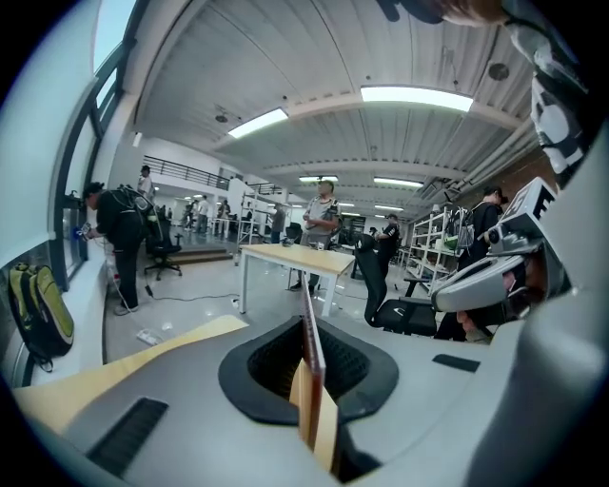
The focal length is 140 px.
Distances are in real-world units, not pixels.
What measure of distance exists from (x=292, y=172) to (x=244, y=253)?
3.497 m

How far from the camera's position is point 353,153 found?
8.981 ft

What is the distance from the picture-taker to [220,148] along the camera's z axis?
9.160 ft

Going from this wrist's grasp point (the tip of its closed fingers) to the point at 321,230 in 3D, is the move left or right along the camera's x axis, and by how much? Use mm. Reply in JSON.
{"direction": "right", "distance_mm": 242}

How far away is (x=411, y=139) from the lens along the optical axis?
1.768 metres

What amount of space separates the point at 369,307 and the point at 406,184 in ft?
10.446

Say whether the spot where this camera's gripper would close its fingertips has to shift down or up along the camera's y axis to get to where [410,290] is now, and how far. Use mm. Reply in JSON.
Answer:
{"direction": "down", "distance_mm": 376}

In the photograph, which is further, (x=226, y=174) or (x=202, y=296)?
(x=226, y=174)

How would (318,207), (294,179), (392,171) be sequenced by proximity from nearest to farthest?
(318,207) → (392,171) → (294,179)

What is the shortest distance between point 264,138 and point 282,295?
3074mm

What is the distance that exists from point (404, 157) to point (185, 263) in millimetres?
4915

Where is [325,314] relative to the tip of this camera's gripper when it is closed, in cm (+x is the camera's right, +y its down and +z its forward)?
(16.4, 43.5, 88.0)

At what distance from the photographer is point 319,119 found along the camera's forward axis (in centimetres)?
187.4

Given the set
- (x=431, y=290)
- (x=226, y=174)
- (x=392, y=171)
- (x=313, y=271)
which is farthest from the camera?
(x=226, y=174)

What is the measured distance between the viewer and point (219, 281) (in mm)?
2032

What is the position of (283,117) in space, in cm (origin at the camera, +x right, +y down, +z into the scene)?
(-25.5, -173.5, 152.1)

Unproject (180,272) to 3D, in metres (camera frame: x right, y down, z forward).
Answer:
(-1.924, 0.393, 1.861)

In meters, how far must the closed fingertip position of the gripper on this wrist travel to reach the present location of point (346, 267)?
1.052

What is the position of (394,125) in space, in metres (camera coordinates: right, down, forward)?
(1.424, -1.902, 1.598)

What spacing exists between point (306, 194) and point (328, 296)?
4.492m

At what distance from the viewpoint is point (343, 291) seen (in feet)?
8.013

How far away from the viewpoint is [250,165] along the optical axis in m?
3.848

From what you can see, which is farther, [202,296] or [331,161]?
[331,161]

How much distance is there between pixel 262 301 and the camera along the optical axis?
69.60 inches

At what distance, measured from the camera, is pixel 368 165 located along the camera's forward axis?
9.673 ft

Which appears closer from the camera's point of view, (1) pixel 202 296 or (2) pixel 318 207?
(1) pixel 202 296

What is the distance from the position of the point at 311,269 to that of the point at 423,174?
3428 millimetres
